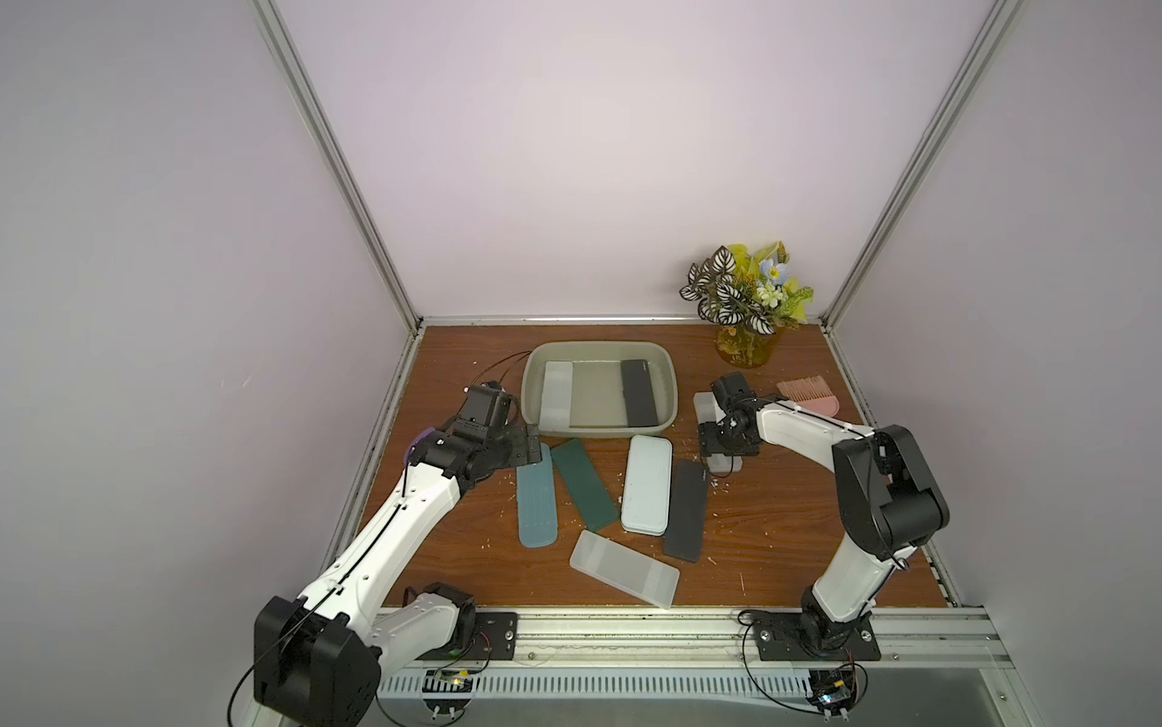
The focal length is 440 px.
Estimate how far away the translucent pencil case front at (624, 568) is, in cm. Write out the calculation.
Real size ≈ 20.2 cm
Endpoints: (572, 546), (676, 591)
Size in pixels = √((676 - 572)² + (591 - 546)²) = 113 px
Distance from the camera = focal length × real size / size in pixels = 440 × 20.2 / 113 = 78.7 cm
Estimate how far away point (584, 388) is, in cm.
107.8
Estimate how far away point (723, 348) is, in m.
1.141
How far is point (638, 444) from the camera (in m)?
0.960
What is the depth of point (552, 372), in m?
1.096
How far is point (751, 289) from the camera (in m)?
0.942
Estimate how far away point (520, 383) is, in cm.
102.6
